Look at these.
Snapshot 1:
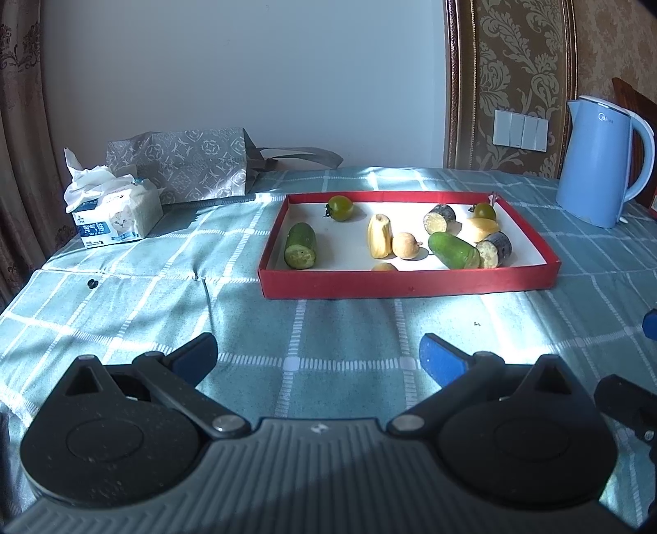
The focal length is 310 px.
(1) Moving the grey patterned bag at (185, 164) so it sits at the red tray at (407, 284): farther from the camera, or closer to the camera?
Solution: closer
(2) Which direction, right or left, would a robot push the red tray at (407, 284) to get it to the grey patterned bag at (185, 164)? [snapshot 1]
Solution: left
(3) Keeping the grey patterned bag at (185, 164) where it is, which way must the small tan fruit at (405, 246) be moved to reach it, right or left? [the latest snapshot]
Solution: left
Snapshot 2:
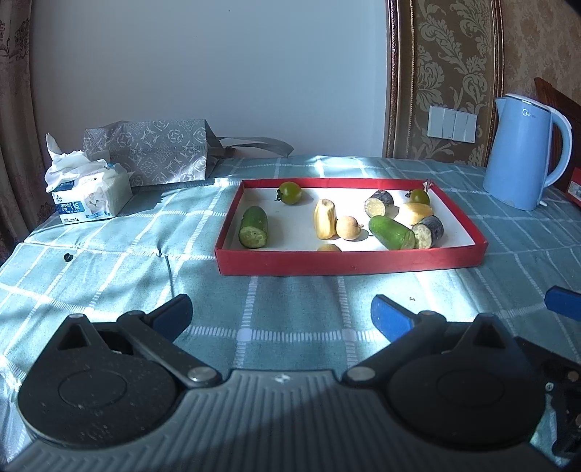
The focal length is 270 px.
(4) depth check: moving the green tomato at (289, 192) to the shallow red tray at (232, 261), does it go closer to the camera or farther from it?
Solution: closer
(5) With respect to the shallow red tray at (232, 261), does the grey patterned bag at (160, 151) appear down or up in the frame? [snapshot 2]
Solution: up
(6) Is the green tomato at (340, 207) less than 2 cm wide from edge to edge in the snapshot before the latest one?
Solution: no
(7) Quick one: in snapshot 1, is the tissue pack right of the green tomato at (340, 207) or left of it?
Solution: left
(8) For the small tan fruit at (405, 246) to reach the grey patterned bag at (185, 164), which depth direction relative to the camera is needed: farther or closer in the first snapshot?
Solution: farther
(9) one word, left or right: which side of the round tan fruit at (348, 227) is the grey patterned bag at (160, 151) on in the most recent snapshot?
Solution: left
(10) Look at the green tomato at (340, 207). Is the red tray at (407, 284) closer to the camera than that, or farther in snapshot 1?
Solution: closer
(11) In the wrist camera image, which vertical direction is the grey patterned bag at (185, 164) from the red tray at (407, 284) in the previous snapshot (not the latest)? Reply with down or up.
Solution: up
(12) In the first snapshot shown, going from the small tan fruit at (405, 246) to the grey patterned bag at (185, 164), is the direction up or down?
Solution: up
